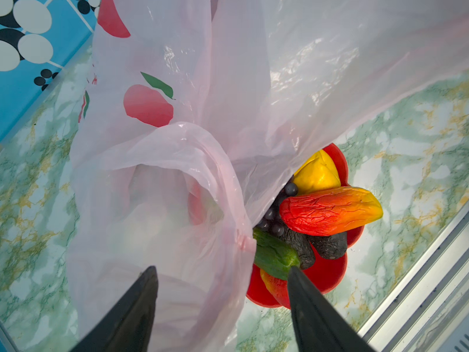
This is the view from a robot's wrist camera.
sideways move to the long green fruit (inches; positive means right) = 2.7
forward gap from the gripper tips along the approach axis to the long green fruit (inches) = 3.8
